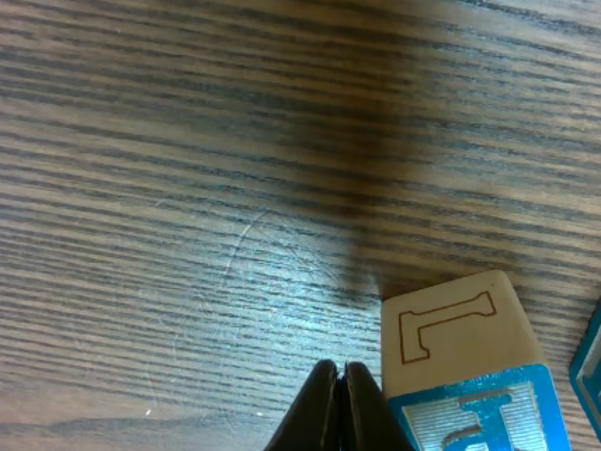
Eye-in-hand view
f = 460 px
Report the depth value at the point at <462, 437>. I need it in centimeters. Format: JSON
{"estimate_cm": 8.2}

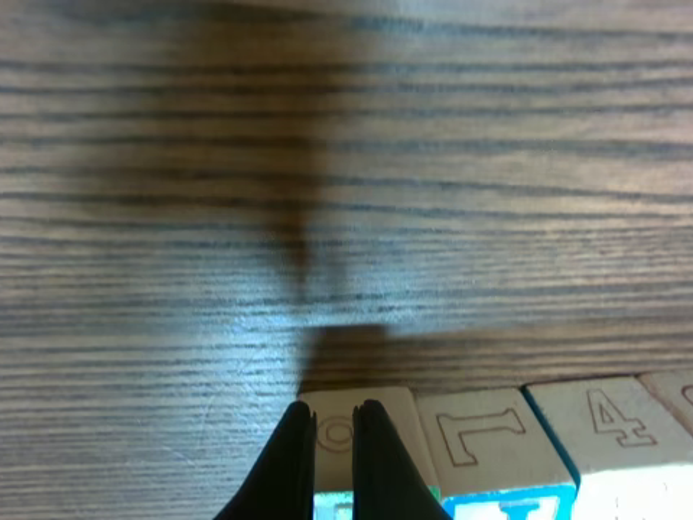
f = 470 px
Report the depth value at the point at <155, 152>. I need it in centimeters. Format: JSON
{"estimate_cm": 9.1}

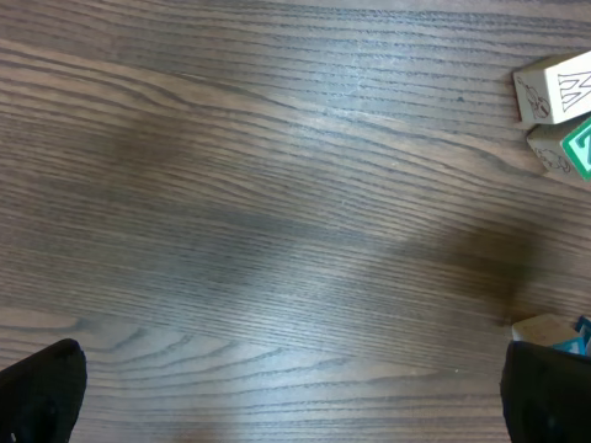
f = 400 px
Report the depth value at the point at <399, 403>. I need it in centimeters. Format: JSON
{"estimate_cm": 29.7}

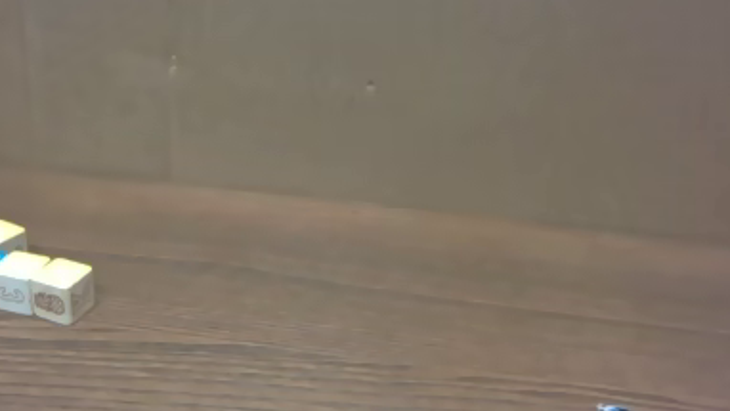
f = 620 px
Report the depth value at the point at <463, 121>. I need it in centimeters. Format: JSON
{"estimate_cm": 60.2}

